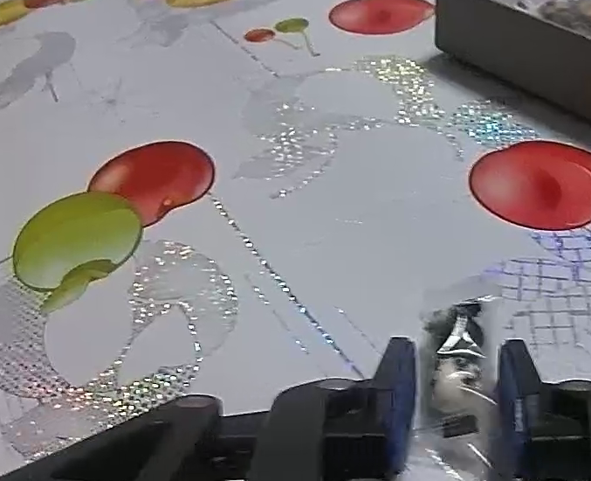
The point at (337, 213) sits 0.23 metres from the camera.
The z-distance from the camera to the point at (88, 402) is 0.18 metres.
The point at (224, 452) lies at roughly 0.09 metres from the camera.
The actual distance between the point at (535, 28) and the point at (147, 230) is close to 0.17 metres.
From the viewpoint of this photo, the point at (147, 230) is 0.24 metres away.
